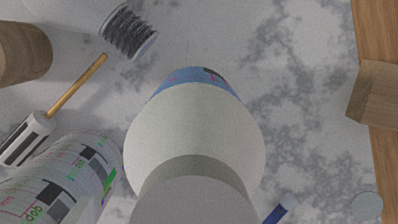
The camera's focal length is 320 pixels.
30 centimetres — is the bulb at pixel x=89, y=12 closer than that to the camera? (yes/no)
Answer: yes
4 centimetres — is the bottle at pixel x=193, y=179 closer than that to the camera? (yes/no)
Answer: no
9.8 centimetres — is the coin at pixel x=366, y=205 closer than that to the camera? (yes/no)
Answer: no
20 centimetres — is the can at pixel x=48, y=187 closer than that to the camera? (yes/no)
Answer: yes
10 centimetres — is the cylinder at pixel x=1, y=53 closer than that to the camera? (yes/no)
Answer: no
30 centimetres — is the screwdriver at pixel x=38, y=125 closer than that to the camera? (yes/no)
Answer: yes
